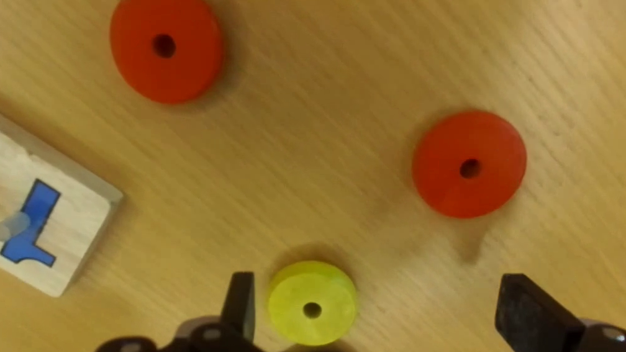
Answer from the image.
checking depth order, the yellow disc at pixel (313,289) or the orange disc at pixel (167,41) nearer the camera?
The orange disc, I think.
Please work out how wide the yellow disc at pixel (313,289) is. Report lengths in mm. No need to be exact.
35 millimeters
